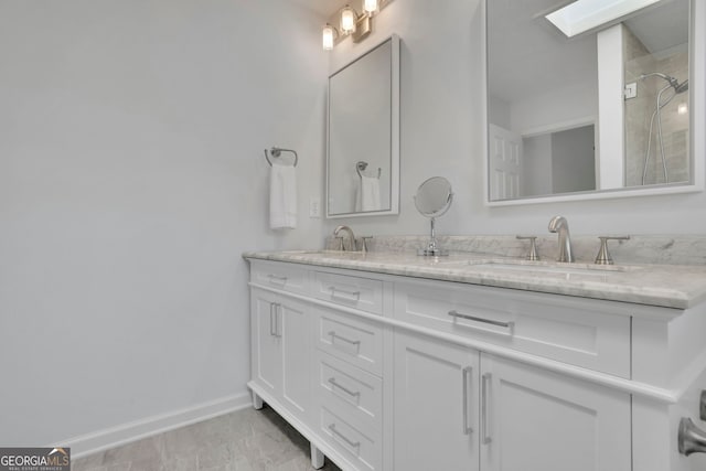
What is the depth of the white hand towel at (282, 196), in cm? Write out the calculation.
Opposite edges: (282, 164), (282, 228)
True size ≈ 37.1 cm
Size in the image = 228 - 164 = 64 px
Focal length ≈ 360 px
Depth = focal length · true size / size in the image = 360 · 37.1 / 64 = 208.7 cm
